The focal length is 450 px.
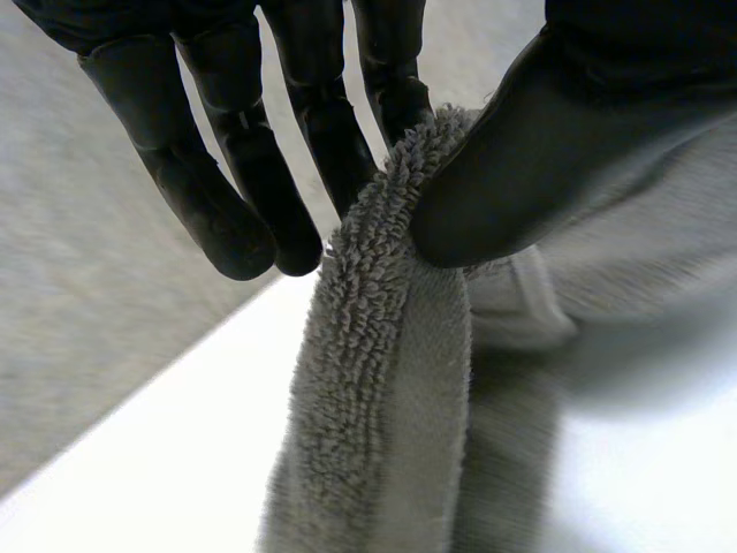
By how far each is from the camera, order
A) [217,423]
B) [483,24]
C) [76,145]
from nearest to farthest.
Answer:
[217,423] < [76,145] < [483,24]

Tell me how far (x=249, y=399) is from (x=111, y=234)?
0.851 feet

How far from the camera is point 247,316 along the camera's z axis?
0.57 metres

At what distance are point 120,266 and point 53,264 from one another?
2.50 inches

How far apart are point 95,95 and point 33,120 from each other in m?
0.07

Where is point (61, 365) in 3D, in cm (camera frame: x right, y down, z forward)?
(-33.9, 9.4, 49.2)

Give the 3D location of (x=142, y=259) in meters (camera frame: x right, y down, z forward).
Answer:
(-0.267, -0.024, 0.528)

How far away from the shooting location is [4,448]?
18.52 inches

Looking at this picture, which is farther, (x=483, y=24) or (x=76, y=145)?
(x=483, y=24)

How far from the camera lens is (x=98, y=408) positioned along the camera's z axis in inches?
20.30

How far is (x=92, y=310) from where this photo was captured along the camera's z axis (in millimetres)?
504

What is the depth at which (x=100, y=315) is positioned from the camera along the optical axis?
50.9cm

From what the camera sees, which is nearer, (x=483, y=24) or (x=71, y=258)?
(x=71, y=258)

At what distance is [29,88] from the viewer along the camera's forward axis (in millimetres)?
453

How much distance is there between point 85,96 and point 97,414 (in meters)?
0.35

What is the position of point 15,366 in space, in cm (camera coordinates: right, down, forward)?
(-37.1, 9.1, 47.0)

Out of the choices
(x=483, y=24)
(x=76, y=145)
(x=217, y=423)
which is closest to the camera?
(x=217, y=423)

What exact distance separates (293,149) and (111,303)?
30.1 centimetres

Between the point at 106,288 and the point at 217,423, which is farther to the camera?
the point at 106,288

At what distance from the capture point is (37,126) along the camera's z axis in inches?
18.10

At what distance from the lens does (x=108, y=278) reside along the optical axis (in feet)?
1.67

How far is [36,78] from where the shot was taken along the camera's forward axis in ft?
1.50

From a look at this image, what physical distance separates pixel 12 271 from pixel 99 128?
6.91 inches
